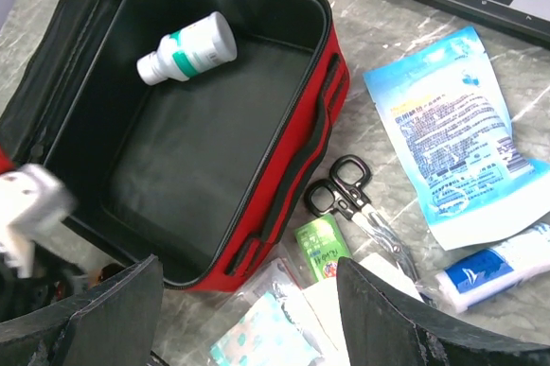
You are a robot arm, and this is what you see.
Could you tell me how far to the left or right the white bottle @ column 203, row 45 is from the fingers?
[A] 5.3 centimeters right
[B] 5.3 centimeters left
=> [B] 5.3 centimeters left
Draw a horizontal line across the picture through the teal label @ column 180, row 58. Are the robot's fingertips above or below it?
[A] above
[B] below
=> [B] below
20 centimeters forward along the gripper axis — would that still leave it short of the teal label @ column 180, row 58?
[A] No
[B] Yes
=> [B] Yes
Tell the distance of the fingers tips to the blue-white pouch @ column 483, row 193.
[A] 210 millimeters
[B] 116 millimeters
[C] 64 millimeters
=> [A] 210 millimeters
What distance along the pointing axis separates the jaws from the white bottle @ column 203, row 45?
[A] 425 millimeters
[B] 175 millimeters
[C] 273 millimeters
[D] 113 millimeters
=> [C] 273 millimeters
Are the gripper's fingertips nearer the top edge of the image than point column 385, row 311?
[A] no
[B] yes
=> [B] yes
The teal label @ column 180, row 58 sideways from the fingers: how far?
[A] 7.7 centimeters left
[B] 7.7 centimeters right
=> [A] 7.7 centimeters left
